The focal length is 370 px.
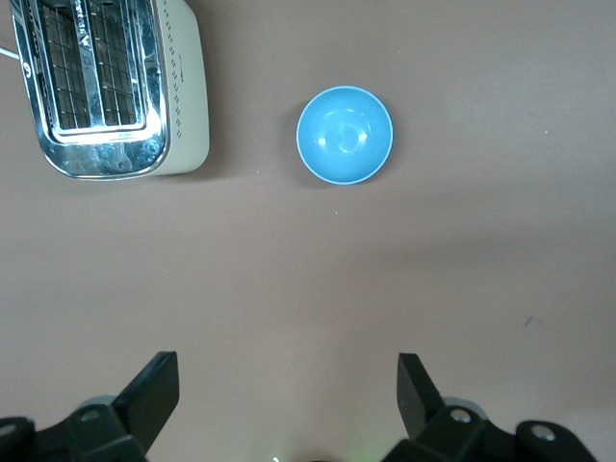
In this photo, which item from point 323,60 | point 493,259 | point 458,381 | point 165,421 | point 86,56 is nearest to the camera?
point 165,421

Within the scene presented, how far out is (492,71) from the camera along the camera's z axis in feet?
1.807

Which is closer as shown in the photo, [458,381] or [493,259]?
[493,259]

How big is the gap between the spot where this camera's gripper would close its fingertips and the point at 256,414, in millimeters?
578

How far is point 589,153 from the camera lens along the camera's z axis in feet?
1.865

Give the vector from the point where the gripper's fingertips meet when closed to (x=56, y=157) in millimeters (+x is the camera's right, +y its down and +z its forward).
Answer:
(-285, -153, 265)

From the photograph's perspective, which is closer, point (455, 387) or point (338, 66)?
point (338, 66)

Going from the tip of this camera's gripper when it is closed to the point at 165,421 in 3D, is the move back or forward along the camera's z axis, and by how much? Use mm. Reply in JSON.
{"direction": "back", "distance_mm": 23}

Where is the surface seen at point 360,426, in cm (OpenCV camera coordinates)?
(8.9, 34.6, 67.0)

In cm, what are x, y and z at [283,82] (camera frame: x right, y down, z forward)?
(-4.2, -23.2, 56.5)

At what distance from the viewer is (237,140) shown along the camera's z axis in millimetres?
582

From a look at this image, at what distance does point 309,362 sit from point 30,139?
1.919 feet

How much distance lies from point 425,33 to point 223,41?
11.81 inches

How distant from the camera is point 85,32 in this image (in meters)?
0.404

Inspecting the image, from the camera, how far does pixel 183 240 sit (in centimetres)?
61.4

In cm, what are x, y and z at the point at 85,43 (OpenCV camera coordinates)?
(-24.9, -21.1, 40.8)

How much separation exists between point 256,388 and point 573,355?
1.805ft

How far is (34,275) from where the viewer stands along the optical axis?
24.93 inches

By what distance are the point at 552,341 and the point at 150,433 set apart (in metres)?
0.693

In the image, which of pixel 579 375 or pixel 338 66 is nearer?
pixel 338 66

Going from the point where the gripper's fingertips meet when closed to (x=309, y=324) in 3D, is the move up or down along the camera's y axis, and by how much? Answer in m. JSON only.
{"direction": "down", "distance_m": 0.091}

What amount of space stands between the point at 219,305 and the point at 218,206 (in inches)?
6.66

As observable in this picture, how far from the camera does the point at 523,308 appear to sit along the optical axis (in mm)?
619

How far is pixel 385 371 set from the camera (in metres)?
0.648

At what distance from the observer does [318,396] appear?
2.168 feet

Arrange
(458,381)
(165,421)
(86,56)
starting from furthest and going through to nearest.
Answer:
(458,381) > (86,56) > (165,421)

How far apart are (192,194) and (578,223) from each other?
0.620 metres
